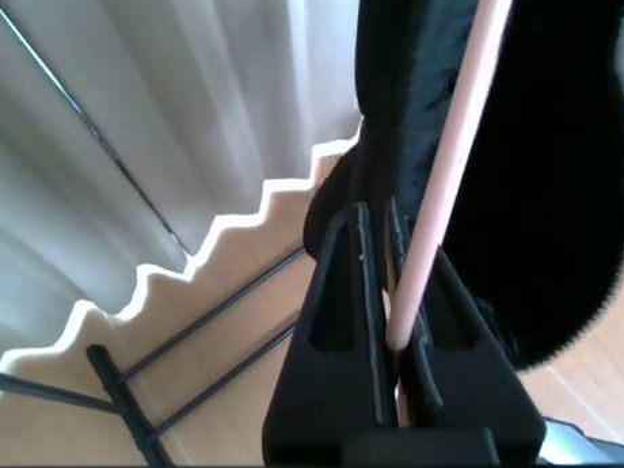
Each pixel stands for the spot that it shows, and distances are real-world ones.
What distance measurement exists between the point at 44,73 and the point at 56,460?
0.90m

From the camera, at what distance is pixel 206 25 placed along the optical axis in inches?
32.57

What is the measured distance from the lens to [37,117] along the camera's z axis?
747 millimetres

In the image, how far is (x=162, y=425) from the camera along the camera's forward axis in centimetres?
109.7

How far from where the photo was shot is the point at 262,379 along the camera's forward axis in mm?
1141

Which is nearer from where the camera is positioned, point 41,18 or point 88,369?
point 41,18

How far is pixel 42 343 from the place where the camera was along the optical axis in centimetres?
119.8

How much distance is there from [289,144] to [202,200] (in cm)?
28.3

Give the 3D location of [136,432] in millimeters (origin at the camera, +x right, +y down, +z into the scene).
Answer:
(-419, 475, 1082)

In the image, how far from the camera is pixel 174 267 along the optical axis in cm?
125.9

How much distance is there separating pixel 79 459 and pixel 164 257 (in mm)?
517

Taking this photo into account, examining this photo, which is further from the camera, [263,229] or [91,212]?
[263,229]

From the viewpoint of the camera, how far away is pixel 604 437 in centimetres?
101.3

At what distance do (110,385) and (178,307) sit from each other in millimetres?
252

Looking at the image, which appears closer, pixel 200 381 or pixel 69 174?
pixel 69 174

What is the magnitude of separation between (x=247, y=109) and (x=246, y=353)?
621 millimetres

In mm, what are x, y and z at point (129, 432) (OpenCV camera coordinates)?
(-443, 483, 1102)

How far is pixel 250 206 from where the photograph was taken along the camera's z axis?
1322 mm

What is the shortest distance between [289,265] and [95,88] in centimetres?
68.8

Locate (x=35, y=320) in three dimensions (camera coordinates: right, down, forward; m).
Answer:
(-0.672, 0.212, 1.122)

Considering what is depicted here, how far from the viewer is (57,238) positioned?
3.160 feet

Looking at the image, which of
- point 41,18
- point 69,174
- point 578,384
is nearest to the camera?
point 41,18

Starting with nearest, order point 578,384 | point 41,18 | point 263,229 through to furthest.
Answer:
point 41,18
point 578,384
point 263,229
